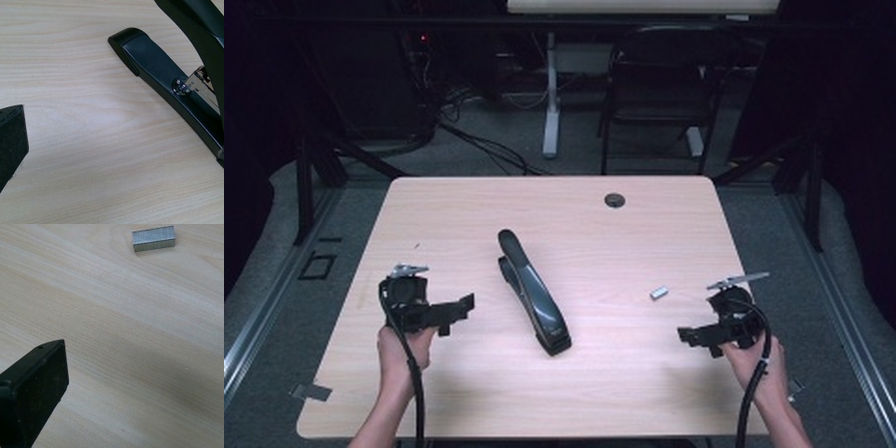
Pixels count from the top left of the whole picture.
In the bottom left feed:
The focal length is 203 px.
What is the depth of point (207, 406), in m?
0.136
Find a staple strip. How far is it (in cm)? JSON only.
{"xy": [153, 238], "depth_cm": 16.0}
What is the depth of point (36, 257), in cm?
18.1
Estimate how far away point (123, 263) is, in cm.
16.9
